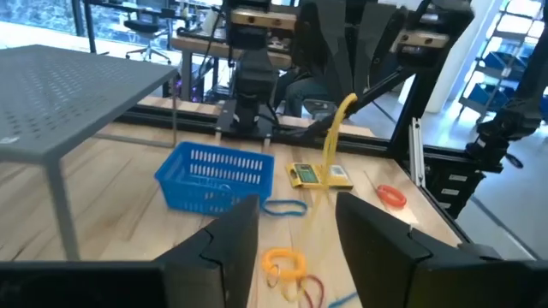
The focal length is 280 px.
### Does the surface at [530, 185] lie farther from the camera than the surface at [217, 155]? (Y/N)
Y

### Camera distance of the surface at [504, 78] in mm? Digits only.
3646

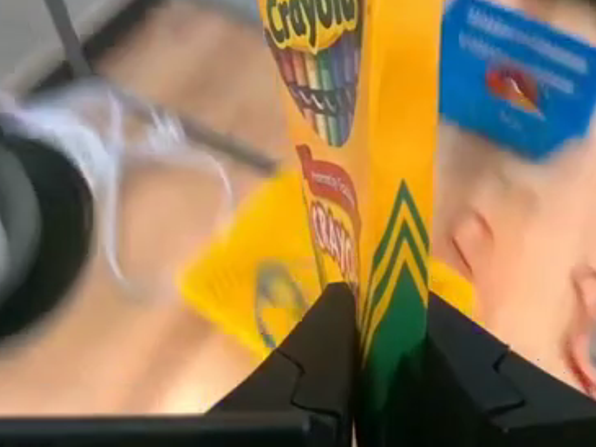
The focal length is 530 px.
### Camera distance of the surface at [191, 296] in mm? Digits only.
321

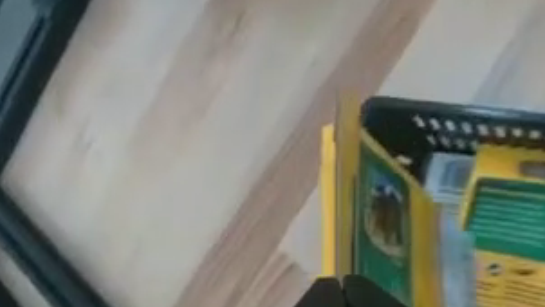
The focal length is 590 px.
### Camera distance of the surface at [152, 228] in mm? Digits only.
373

